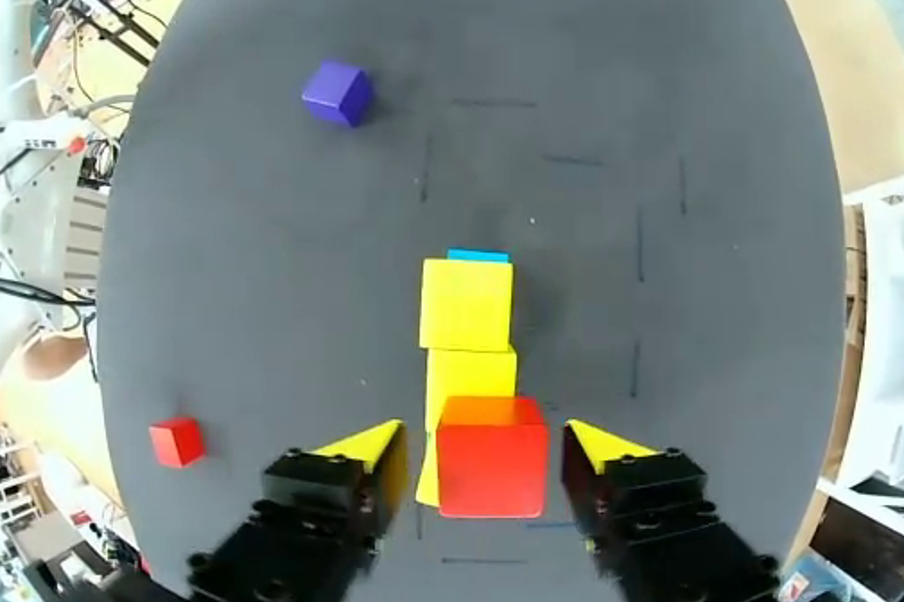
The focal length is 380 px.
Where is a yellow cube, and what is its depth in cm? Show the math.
Pixel: (463, 292)
Endpoints: (422, 302), (510, 308)
Size in the image = sqrt((510 - 422)^2 + (308 - 302)^2) = 88 px
Actual size: about 3.0 cm
Distance = focal length * actual size / size in the image = 380 * 3.0 / 88 = 13.0 cm
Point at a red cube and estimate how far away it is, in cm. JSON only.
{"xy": [492, 441], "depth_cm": 9.2}
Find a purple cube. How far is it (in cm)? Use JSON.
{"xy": [336, 95], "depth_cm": 18.6}
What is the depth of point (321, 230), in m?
0.214
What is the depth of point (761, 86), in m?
0.225
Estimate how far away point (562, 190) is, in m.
0.218
